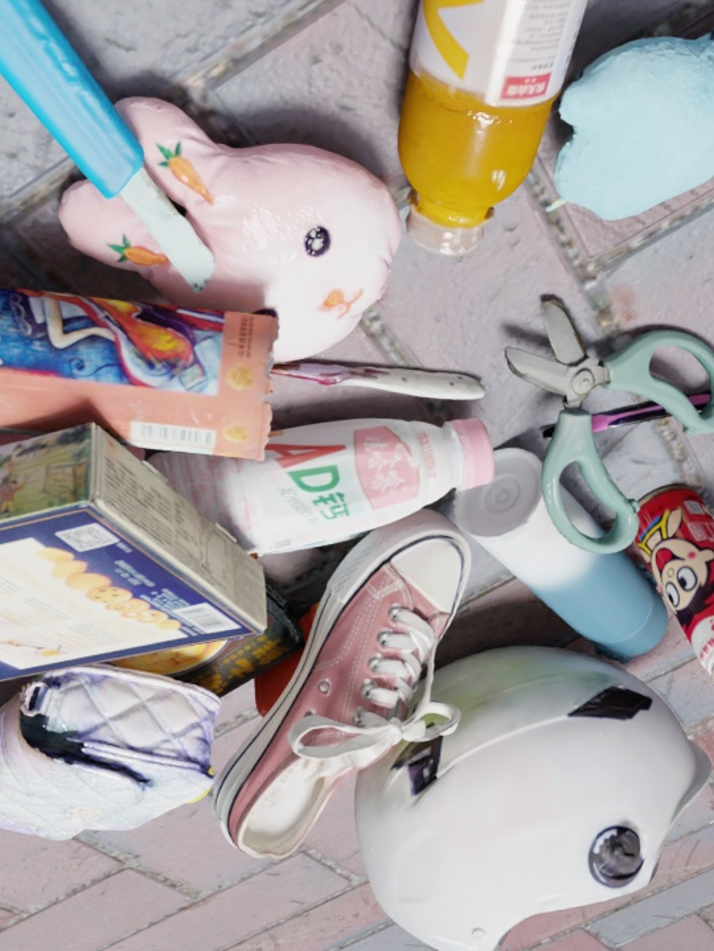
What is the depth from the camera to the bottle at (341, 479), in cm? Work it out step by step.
Edge pixels: (178, 492), (489, 435)
Real size across the view ≈ 18.1 cm
Apparent size = √((489 − 178)² + (492 − 435)²) = 316 px
Focal length ≈ 1210 px
Distance from the camera = focal length × real size ÷ apparent size = 1210 × 18.1 ÷ 316 = 69.3 cm
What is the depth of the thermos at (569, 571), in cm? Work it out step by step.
Edge pixels: (487, 482), (659, 643)
Real size across the view ≈ 15.8 cm
Apparent size = √((659 − 487)² + (643 − 482)²) = 236 px
Distance from the camera = focal length × real size ÷ apparent size = 1210 × 15.8 ÷ 236 = 81.0 cm
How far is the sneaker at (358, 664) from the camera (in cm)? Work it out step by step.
Edge pixels: (444, 516), (253, 858)
Real size across the view ≈ 23.6 cm
Apparent size = √((444 − 253)² + (858 − 516)²) = 392 px
Distance from the camera = focal length × real size ÷ apparent size = 1210 × 23.6 ÷ 392 = 72.8 cm
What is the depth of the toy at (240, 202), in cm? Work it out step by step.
Edge pixels: (114, 105), (393, 260)
Real size across the view ≈ 15.1 cm
Apparent size = √((393 − 114)² + (260 − 105)²) = 319 px
Distance from the camera = focal length × real size ÷ apparent size = 1210 × 15.1 ÷ 319 = 57.3 cm
